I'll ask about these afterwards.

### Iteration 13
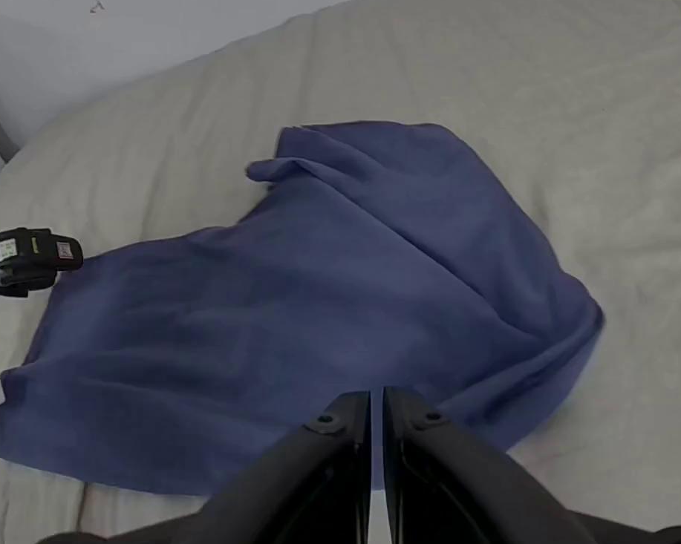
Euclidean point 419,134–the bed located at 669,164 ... 23.8 cm.
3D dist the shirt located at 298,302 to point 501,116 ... 27.8 cm.
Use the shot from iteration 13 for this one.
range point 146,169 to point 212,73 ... 35.2 cm.
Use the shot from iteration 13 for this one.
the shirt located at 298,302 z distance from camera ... 30.5 cm.

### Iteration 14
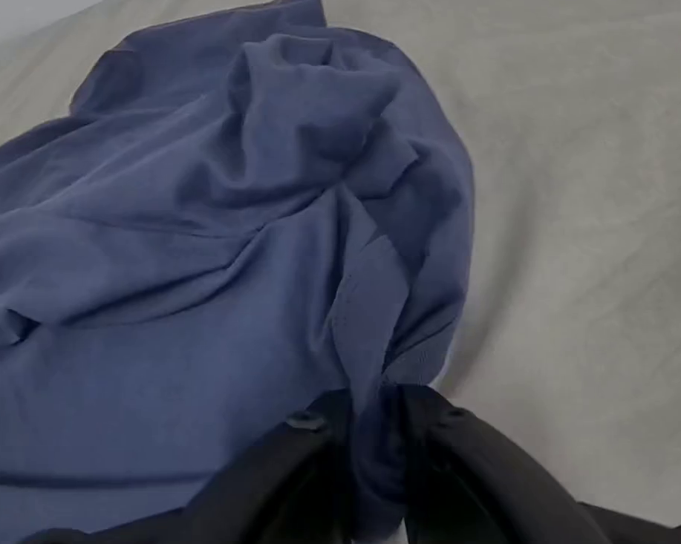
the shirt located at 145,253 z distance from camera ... 16.0 cm.
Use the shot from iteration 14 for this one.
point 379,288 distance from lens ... 13.8 cm.
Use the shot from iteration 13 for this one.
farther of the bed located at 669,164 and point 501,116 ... Point 501,116.
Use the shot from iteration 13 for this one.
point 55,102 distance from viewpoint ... 116.2 cm.
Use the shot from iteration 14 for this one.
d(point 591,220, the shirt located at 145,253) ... 17.8 cm.
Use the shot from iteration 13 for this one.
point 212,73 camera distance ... 80.4 cm.
